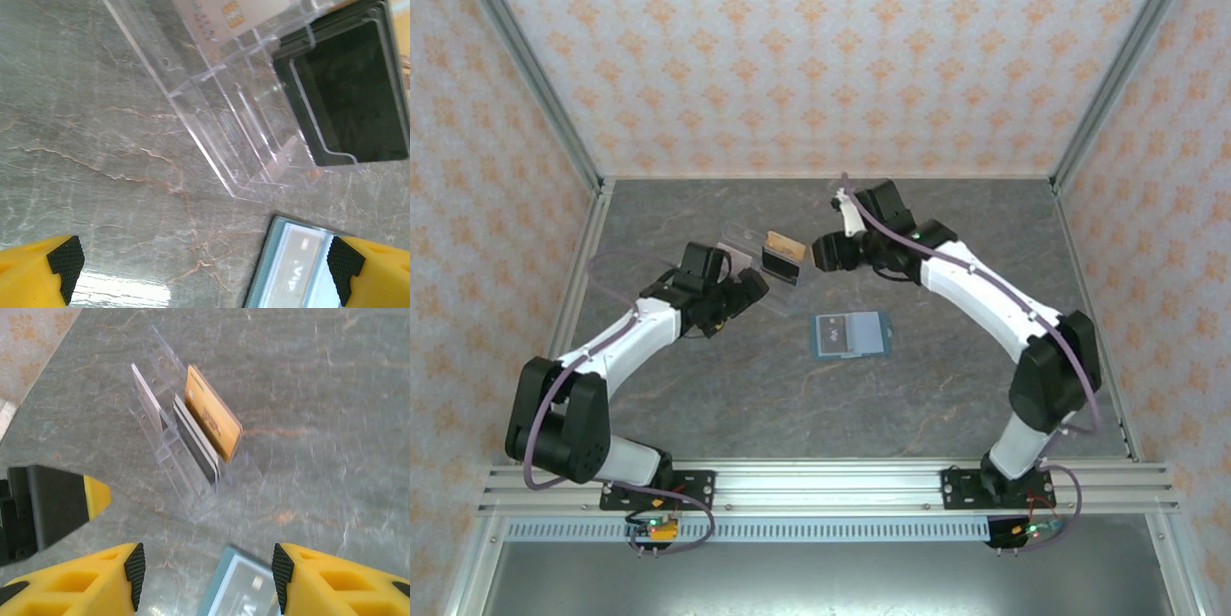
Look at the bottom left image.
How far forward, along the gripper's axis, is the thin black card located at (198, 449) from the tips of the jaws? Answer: roughly 0.149 m
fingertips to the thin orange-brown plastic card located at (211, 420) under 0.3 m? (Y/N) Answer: Y
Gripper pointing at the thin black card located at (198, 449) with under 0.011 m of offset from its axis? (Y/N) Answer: N
